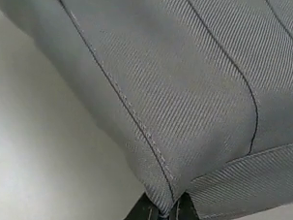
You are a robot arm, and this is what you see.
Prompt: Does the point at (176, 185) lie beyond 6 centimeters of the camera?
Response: Yes.

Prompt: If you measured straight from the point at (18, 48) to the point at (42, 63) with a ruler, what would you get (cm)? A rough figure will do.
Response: 3 centimeters

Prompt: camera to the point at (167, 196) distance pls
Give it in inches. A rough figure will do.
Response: The camera is 5 inches from the point at (167, 196).

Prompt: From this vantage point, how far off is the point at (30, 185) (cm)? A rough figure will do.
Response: I'd say 42 centimeters.

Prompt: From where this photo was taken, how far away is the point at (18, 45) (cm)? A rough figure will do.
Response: 48 centimeters.

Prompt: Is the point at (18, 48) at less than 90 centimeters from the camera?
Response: Yes.

